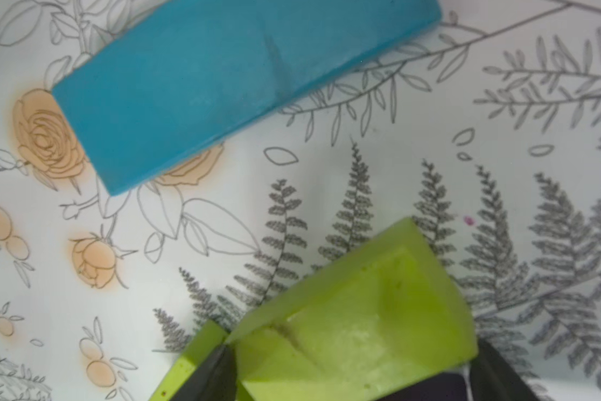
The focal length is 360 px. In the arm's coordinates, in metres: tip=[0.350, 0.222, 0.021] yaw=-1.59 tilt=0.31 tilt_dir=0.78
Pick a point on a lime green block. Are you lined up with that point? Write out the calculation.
Lime green block: pixel (372, 325)
Where the gripper would land: (349, 363)
Error right in the image ≈ 0.008 m
Error up in the image ≈ 0.017 m
Image right, in the arm's axes = (cos(yaw), sin(yaw)) = (cos(-1.59), sin(-1.59)) = (-0.019, -1.000)
Image up, in the arm's axes = (-sin(yaw), cos(yaw)) = (1.000, -0.019)
Move = error right * image right + error up * image up = 0.008 * (-0.019, -1.000) + 0.017 * (1.000, -0.019) = (0.017, -0.008) m
Target = tip + move = (0.350, 0.222) + (0.017, -0.008) = (0.367, 0.214) m
Distance to move = sqrt(0.017^2 + (-0.008)^2) = 0.019 m
Lined up (within 0.02 m)? 0.019 < 0.02, so yes
